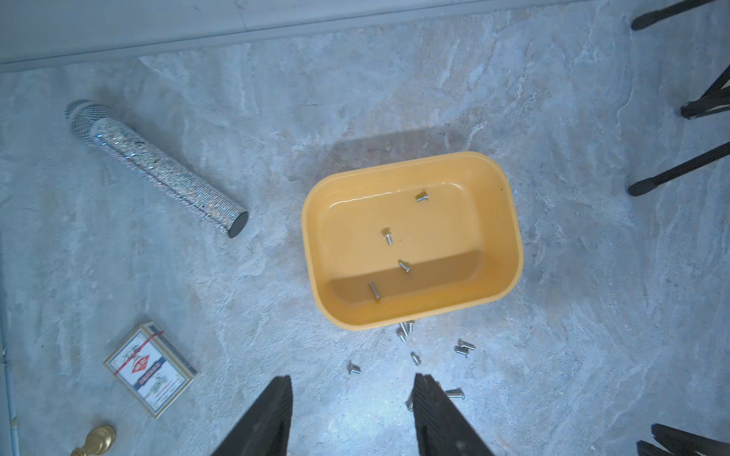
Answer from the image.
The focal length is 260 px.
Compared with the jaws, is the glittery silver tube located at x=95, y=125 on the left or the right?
Left
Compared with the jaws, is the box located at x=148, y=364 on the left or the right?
Left
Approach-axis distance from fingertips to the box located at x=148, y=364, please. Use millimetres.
137 millimetres
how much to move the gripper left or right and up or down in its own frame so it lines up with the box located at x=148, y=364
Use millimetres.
Left by 240 millimetres / down by 168 millimetres
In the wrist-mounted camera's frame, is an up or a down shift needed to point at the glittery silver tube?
Up
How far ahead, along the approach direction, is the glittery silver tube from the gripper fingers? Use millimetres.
244 millimetres
